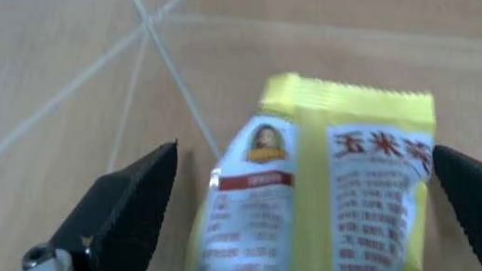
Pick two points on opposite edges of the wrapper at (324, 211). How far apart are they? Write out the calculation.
Physical size ≈ 8.7 cm
Edge pixels: (200, 211), (424, 211)
Size in the image = 424 - 200 = 224 px
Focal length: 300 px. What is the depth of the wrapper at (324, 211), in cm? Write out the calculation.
Depth = focal length · physical size / size in the image = 300 · 8.7 / 224 = 11.7 cm
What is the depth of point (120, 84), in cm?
15.0
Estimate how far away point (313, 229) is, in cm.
10.9
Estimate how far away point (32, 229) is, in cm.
13.5
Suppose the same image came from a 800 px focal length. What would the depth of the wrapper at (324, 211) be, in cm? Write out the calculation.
Depth = focal length · physical size / size in the image = 800 · 8.7 / 224 = 31.1 cm
